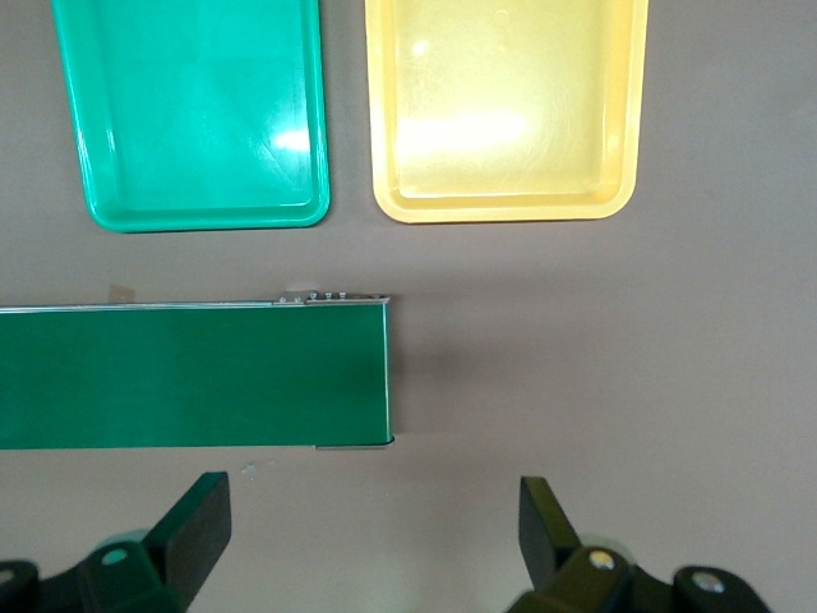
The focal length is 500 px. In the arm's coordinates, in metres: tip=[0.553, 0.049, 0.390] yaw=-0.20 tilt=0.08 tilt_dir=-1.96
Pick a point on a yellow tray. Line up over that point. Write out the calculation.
Yellow tray: at (506, 101)
Spot straight below the gripper: (403, 295)
Gap right in the image ≈ 0.108 m
Gap up in the image ≈ 0.202 m
Image right, in the arm's axes = (cos(yaw), sin(yaw)) = (cos(-0.20), sin(-0.20)) = (0.980, -0.199)
Image up, in the arm's axes = (-sin(yaw), cos(yaw)) = (0.199, 0.980)
Move = gap right · image right + gap up · image up = 0.108 · (0.980, -0.199) + 0.202 · (0.199, 0.980) = (0.146, 0.176) m
Goal = tip + move = (0.553, 0.049) + (0.146, 0.176) = (0.699, 0.225) m
Distance to move = √(0.146² + 0.176²) = 0.229 m
Lined up to begin with (within 0.02 m)? 0.229 ≥ 0.02, so no
